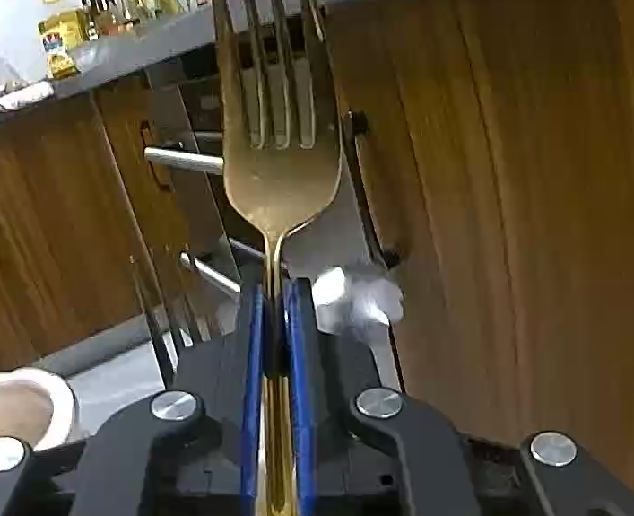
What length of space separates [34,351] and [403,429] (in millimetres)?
1548

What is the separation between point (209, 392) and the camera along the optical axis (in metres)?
0.088

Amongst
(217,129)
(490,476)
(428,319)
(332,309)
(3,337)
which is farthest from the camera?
(3,337)

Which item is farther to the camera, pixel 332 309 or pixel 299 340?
pixel 332 309

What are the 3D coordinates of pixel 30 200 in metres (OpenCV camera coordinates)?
(-0.739, -0.129, 1.292)

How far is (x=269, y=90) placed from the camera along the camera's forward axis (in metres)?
0.130

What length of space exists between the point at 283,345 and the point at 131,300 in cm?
150.1

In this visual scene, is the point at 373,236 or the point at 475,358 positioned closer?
the point at 475,358

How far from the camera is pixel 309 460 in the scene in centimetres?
7.8

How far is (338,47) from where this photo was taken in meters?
0.455

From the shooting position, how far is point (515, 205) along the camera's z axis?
0.374 meters

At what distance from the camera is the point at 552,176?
336mm

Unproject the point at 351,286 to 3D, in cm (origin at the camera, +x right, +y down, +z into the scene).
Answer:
(1.0, 0.8, 15.9)

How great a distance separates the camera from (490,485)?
7.5 cm

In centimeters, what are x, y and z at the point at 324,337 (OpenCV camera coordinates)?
(0.1, 1.5, 10.3)

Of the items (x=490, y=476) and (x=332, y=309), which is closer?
(x=490, y=476)

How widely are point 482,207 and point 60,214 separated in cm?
123.7

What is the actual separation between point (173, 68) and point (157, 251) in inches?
27.88

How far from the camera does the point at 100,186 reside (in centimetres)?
139.3

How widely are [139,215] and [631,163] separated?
1.328 metres

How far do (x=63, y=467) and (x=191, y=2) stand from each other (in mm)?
1721

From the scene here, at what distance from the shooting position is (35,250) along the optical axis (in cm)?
132.6

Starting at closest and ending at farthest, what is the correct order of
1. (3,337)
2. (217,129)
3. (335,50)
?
1. (335,50)
2. (217,129)
3. (3,337)
